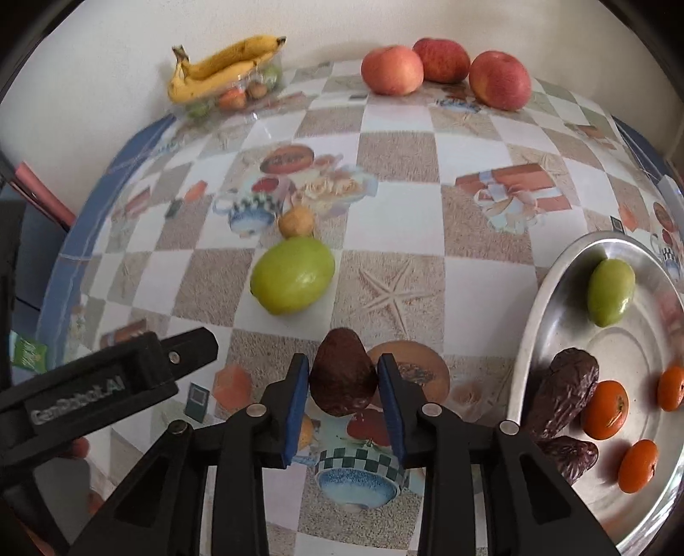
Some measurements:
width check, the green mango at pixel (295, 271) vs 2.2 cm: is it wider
yep

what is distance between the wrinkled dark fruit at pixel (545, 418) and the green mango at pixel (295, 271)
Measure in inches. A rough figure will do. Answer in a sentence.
The distance separating the wrinkled dark fruit at pixel (545, 418) and the green mango at pixel (295, 271) is roughly 6 in.

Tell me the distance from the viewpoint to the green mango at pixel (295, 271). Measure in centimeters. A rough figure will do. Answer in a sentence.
The depth of the green mango at pixel (295, 271) is 13 cm.

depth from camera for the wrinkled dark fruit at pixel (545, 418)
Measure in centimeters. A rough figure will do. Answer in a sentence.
Seen from the camera, the wrinkled dark fruit at pixel (545, 418) lies at a depth of 9 cm.

